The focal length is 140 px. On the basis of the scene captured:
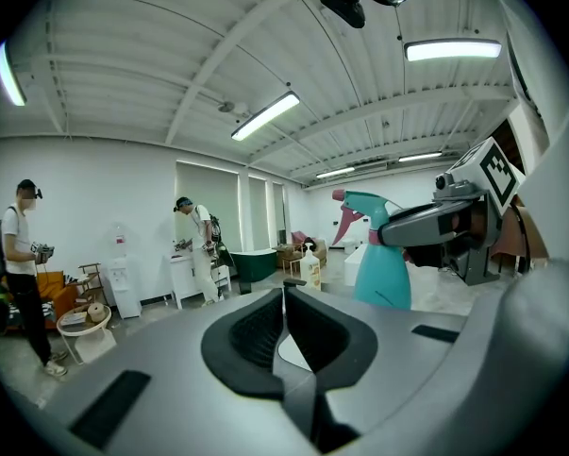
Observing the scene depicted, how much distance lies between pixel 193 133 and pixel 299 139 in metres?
1.88

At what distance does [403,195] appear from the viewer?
3728 millimetres

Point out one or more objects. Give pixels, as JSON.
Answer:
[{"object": "bottle", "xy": [383, 263]}]

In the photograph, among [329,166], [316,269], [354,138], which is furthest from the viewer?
[329,166]

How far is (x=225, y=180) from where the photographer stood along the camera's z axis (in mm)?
2985

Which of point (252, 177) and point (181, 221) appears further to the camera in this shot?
point (252, 177)

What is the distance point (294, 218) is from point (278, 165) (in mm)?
1986

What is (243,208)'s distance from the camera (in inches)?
130.64

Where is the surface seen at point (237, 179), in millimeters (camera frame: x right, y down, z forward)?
(-1153, -1177, 3259)

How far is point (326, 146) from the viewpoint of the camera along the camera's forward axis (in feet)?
9.50

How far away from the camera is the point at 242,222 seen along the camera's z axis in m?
3.30

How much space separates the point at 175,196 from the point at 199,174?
27.12 inches

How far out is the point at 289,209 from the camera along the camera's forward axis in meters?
4.96

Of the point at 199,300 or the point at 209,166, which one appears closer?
the point at 199,300

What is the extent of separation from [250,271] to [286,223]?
248.5cm

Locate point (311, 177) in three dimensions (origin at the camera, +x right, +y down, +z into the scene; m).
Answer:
(0.950, -1.720, 4.685)

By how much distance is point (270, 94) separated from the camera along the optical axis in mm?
1395

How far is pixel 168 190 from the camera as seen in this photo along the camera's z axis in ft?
6.42
